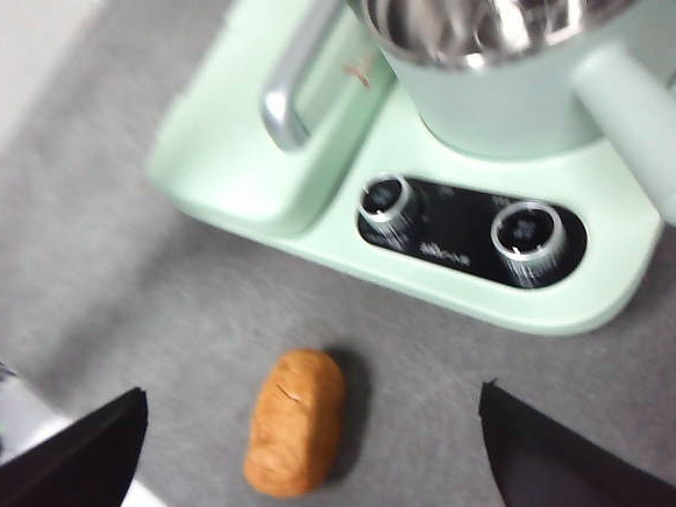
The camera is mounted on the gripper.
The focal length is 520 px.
alignment offset from the tool axis to the potato - left 0 inches; down 5 inches
measured fingertip distance to the knob @ (x=529, y=238) - 7 inches
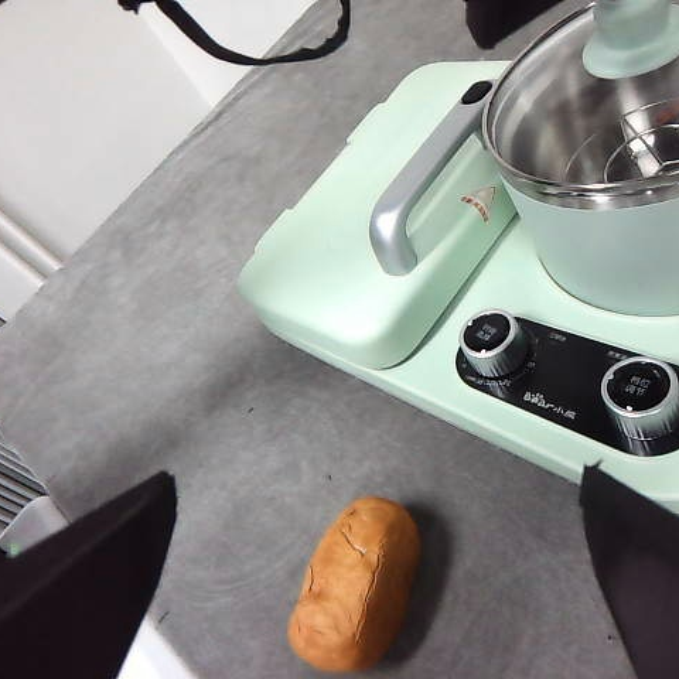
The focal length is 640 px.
alignment offset from the tool axis to the lid @ (x=582, y=140) - right 4 inches; up 2 inches
measured fingertip distance to the potato - 9 inches
